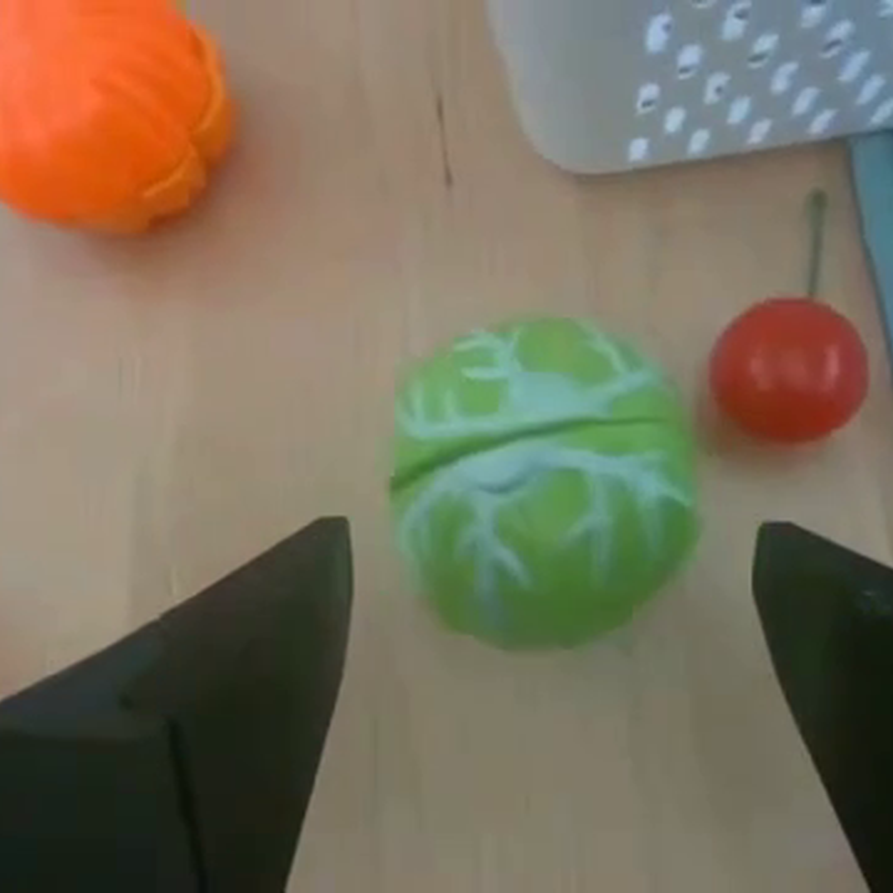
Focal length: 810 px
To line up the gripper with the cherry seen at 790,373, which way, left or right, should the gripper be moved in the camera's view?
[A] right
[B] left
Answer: A
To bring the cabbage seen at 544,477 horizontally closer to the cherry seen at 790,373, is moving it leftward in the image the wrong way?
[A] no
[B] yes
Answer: B
